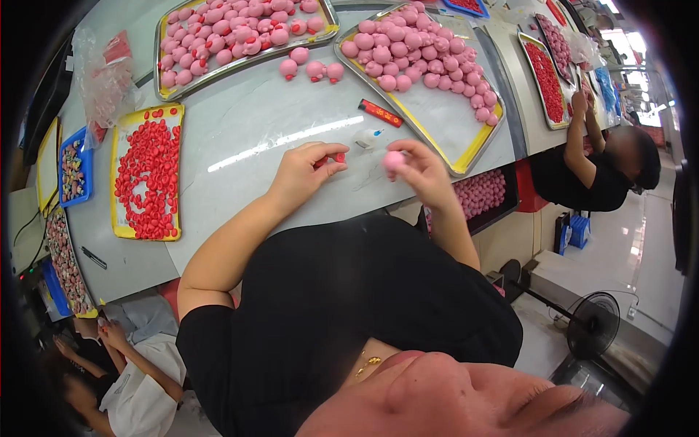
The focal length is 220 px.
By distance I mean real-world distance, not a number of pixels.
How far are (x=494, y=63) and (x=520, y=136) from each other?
0.692ft

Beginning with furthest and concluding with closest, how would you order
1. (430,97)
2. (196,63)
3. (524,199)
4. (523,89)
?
(524,199)
(523,89)
(430,97)
(196,63)

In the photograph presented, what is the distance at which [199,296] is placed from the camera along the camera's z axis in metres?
0.259

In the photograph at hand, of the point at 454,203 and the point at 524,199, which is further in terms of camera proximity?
the point at 524,199

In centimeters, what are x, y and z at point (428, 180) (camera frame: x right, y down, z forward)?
(10.8, -5.3, 29.3)

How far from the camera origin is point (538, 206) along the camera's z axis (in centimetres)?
95.2

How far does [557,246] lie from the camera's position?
6.204 feet

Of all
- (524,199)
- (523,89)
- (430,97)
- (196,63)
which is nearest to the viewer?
(196,63)

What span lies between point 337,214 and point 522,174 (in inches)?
44.20

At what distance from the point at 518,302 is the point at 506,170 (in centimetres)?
158.7

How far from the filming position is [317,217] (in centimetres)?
36.6

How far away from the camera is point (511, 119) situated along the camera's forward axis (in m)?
0.427

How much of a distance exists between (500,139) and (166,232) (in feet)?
2.436

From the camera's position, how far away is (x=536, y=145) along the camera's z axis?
465 millimetres

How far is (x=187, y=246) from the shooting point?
0.327 meters

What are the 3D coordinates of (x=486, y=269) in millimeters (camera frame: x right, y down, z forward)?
(1206, 453, 1677)

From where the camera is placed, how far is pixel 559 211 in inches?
66.86

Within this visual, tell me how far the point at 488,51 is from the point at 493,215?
0.771 meters

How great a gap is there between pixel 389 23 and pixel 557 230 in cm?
292.8

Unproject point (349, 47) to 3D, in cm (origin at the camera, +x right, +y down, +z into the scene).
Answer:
(-0.2, -28.9, 29.4)

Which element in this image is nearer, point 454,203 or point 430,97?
point 454,203

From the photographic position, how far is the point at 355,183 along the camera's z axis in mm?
372
